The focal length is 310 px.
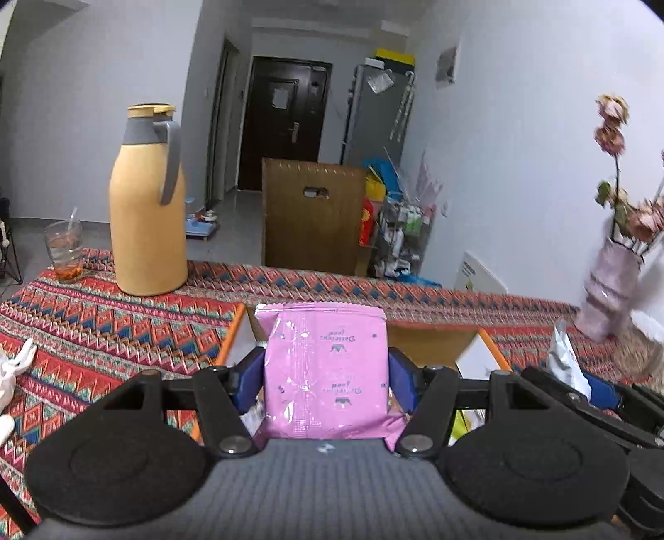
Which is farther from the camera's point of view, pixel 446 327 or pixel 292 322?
pixel 446 327

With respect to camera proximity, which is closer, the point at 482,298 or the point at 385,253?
the point at 482,298

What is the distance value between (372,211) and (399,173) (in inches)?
44.50

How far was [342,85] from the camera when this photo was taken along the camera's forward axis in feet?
13.000

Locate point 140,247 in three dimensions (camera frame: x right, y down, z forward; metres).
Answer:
(-0.297, -0.047, 0.428)

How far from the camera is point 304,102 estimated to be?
4102 mm

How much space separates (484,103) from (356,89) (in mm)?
1579

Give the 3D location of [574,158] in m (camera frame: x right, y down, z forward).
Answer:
(0.861, -0.415, 0.762)

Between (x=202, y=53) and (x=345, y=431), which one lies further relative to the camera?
(x=202, y=53)

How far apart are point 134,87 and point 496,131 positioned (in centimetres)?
277.6

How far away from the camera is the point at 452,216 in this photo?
1.732 m

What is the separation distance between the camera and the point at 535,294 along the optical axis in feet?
3.197

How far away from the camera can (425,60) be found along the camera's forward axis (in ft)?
7.208

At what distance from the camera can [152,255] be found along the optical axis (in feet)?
1.457

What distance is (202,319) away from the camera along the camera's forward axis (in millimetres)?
440

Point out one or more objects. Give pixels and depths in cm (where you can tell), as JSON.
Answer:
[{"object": "yellow flask", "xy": [147, 204], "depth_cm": 40.3}, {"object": "cardboard box", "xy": [432, 339], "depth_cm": 39.8}, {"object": "pink packet", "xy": [326, 370], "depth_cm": 13.9}, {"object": "glass", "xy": [64, 254]}, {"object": "patterned tablecloth", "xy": [104, 324], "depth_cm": 37.4}]

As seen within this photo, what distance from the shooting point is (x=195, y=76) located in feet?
7.035

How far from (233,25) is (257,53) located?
1119 millimetres
